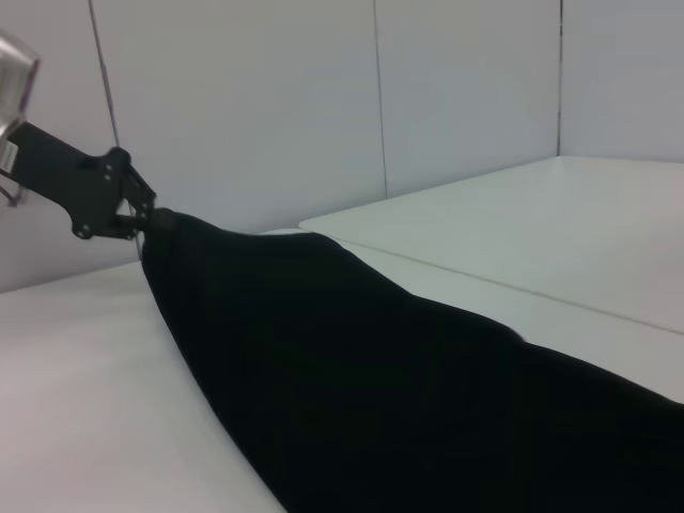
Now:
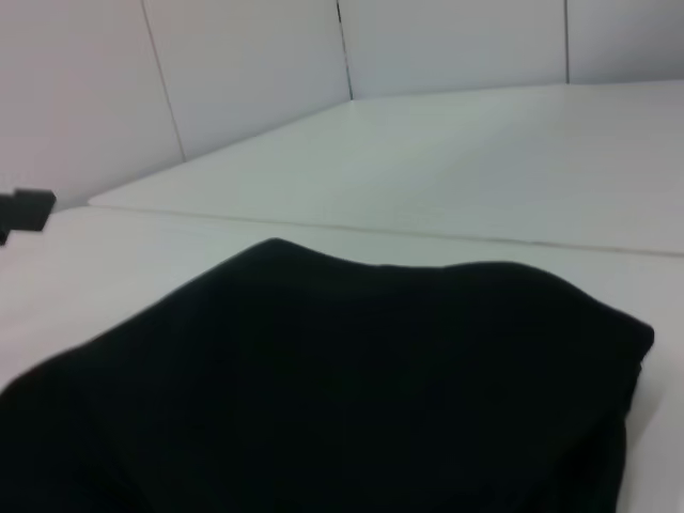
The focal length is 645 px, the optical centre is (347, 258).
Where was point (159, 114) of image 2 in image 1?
[373, 153]
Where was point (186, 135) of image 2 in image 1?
[392, 174]
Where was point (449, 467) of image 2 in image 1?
out of view
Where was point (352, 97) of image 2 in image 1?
[558, 153]
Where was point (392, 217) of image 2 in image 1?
[598, 294]
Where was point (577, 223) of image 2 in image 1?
out of view
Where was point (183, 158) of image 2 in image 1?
[386, 195]
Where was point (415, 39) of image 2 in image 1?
[639, 103]
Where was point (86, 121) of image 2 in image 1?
[310, 153]
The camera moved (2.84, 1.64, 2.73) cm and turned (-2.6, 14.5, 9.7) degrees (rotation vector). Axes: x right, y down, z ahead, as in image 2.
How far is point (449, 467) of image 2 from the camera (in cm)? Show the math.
Same point in image 1: out of view, so can't triangulate
Estimated depth ≈ 24.7 cm
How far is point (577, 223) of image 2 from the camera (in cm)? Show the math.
Same point in image 1: out of view, so can't triangulate
Estimated depth ≈ 46.7 cm
